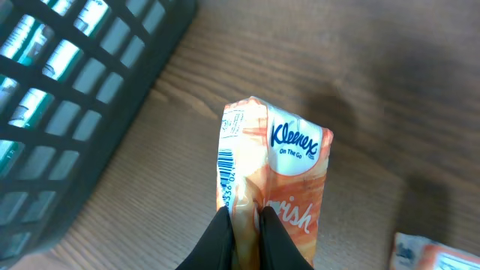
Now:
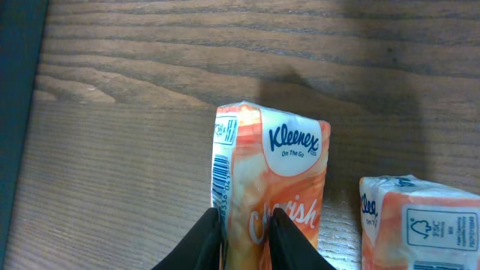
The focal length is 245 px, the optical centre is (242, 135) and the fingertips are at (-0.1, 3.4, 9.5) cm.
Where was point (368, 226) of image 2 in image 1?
[400, 266]
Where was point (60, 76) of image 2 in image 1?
[176, 85]
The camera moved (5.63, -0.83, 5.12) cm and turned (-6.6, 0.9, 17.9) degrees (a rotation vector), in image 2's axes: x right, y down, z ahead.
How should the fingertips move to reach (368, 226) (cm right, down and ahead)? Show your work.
Match in image 1: (400, 266)
Lens distortion: small
Without the rotation = (400, 266) rotated by (6.6, -0.9, -17.9) degrees = (415, 181)
Disparity in x = 415 - 368 = 47 px
Pixels from centre = 415 - 242 = 173 px
Depth = (focal length * move right - pixels from centre * move ahead) / disparity = (245 * 5.63 - 173 * 5.12) / 47 = (1379.35 - 885.76) / 47 = 493.59 / 47 = 10.5 cm
Right of the camera = (x - centre x) * depth / focal length = (368 - 242) * 10.5 / 245 = 5.4 cm
Down from the camera = (y - centre y) * depth / focal length = (226 - 135) * 10.5 / 245 = 3.9 cm
Offset = (right, down, depth) - fingertips = (5.4, 3.9, 10.5) - (-0.1, 3.4, 9.5) = (5.5, 0.5, 1.0) cm
Between the fingers? no
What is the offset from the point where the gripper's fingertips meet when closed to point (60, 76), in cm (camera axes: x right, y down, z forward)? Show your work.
Match in image 1: (176, 85)
Lens distortion: small
Without the rotation = (176, 85) rotated by (6.6, -0.9, -17.9) degrees = (153, 79)
Disparity in x = 153 - 60 = 93 px
Pixels from centre = 153 - 242 = -89 px
Depth = (focal length * move right - pixels from centre * move ahead) / disparity = (245 * 5.63 - (-89) * 5.12) / 93 = (1379.35 - (-455.68)) / 93 = 1835.03 / 93 = 19.7 cm
Right of the camera: about -14.8 cm
Down from the camera: about -4.8 cm
Offset = (right, down, depth) - fingertips = (-14.8, -4.8, 19.7) - (-0.1, 3.4, 9.5) = (-14.7, -8.2, 10.2) cm
Between the fingers? no
